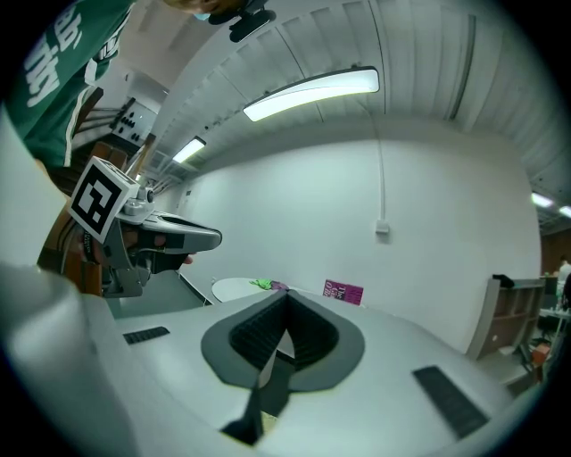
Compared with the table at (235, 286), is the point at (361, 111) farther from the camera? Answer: yes
